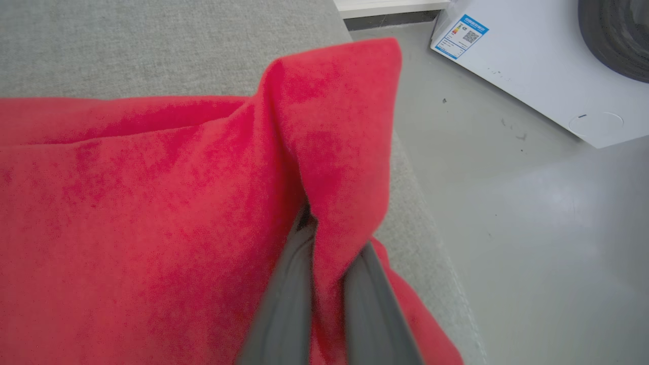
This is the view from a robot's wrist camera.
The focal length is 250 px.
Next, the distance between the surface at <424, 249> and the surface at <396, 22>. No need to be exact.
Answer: 728 millimeters
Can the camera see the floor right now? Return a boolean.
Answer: True
